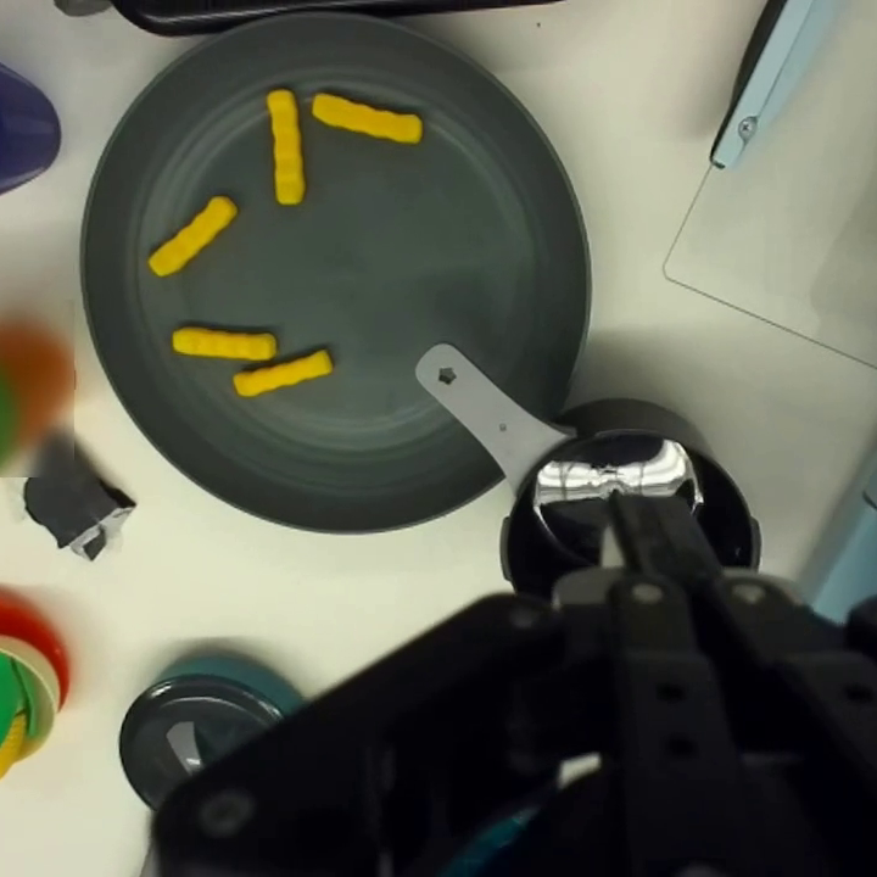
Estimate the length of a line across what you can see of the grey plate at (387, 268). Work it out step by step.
Actual size: about 25.2 cm
Edges: (82, 274), (590, 274)
Apparent size = 590 - 82 = 508 px
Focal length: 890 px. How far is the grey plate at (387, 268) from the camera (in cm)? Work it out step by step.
Depth = focal length * actual size / apparent size = 890 * 25.2 / 508 = 44.1 cm
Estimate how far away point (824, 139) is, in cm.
43.4
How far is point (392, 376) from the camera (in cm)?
47.8
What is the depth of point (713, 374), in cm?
47.3
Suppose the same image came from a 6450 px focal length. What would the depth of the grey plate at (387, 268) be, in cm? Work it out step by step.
Depth = focal length * actual size / apparent size = 6450 * 25.2 / 508 = 320.0 cm
